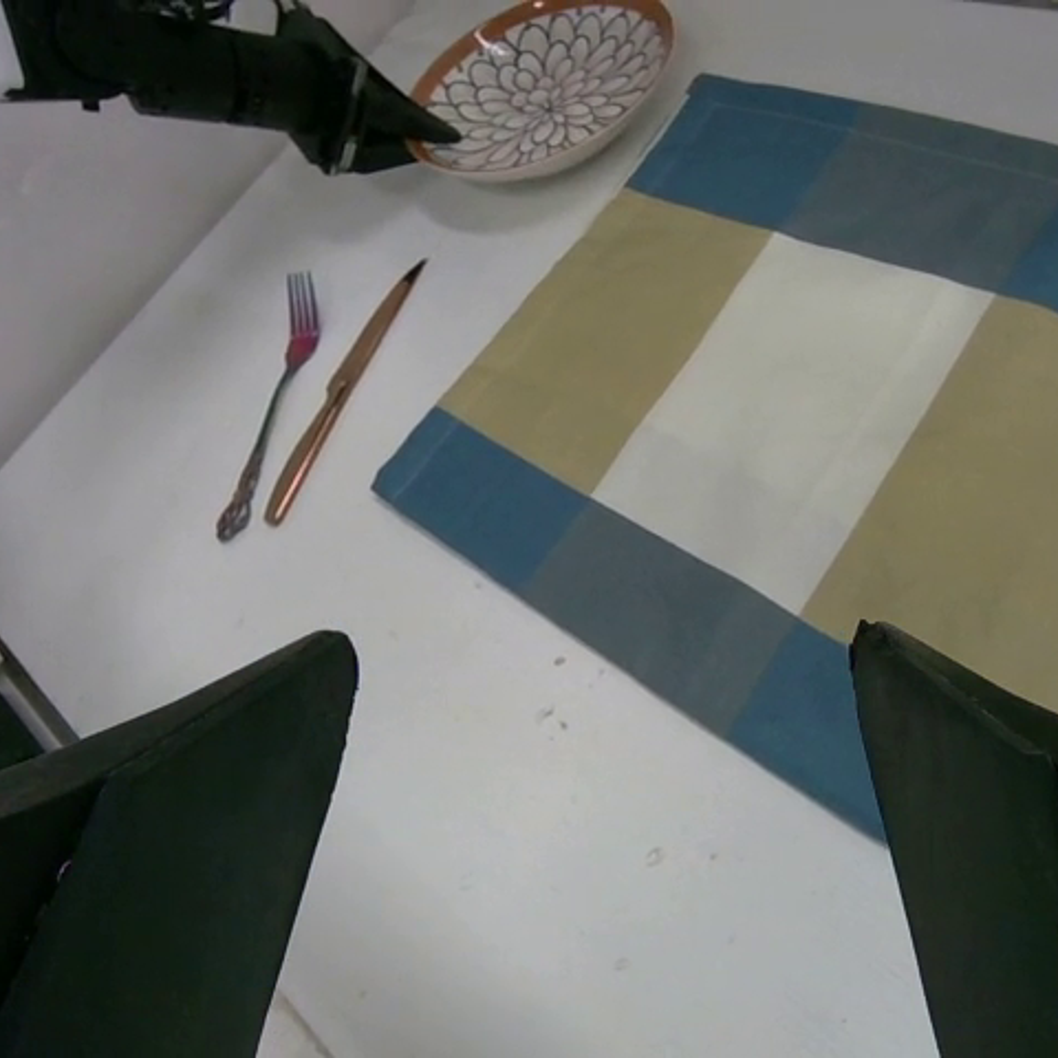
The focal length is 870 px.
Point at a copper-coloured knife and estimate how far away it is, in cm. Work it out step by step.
Position in the image: (342, 384)
Endpoints: (267, 522), (401, 279)
Size in the image = sqrt((401 - 267)**2 + (522 - 279)**2) = 277 px
Actual size ~ 19.5 cm
Depth = focal length * actual size / size in the image = 870 * 19.5 / 277 = 61.2 cm
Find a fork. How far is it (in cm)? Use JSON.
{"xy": [234, 519], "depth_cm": 56.8}
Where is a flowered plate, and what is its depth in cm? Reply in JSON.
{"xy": [547, 78], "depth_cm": 64.4}
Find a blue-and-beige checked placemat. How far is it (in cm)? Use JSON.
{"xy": [984, 391], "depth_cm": 41.8}
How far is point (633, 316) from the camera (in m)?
0.521
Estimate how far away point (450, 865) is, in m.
0.414
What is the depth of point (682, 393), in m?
0.483
